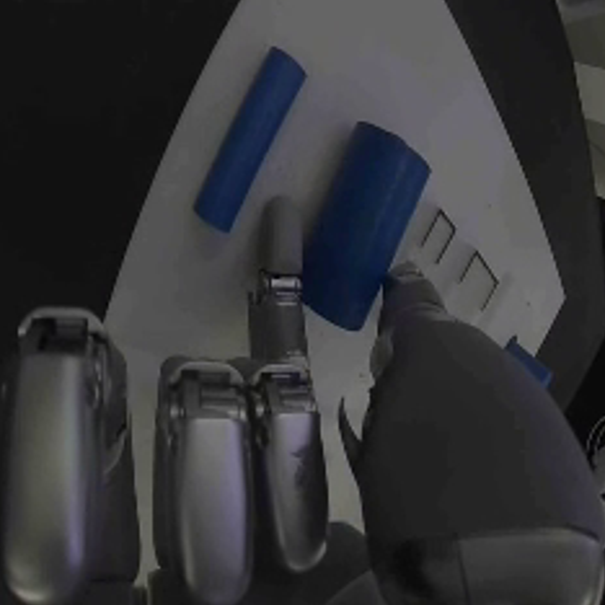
farther item, the slim blue peg vs the thick blue cylinder: thick blue cylinder
estimated width of the thick blue cylinder (mm): 32
3D dist the slim blue peg to the thick blue cylinder (mm): 46
